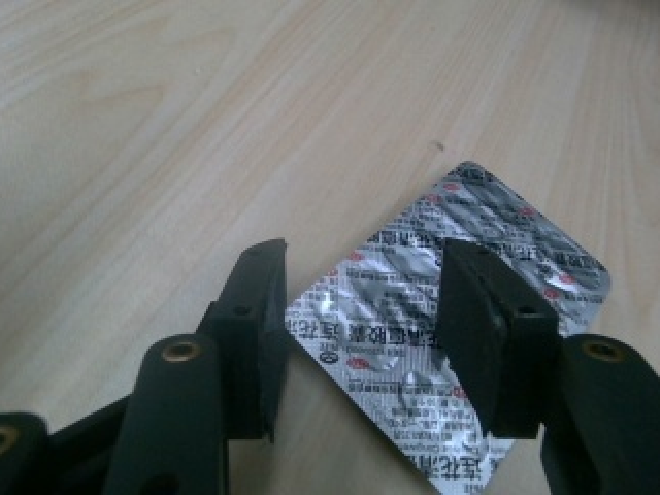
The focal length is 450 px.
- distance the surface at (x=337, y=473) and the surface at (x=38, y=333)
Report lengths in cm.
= 7.3
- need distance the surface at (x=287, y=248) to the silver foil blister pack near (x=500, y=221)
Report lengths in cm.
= 6.0
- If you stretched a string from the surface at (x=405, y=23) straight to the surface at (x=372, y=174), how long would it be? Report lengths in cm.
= 9.2
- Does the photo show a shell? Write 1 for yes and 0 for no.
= 0
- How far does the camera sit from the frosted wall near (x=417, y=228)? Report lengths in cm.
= Can't see any frosted wall.
